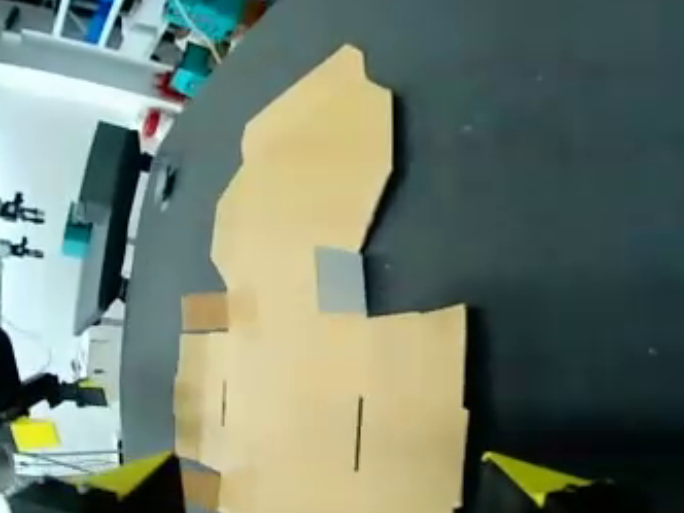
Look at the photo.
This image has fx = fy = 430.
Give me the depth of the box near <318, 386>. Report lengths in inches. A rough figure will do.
11 inches
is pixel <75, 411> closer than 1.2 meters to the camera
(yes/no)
no
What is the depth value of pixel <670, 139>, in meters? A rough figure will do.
0.13 meters
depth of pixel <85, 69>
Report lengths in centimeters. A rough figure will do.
285 centimeters
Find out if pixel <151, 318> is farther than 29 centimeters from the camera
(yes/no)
yes
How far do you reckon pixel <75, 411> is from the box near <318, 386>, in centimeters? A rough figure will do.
316 centimeters
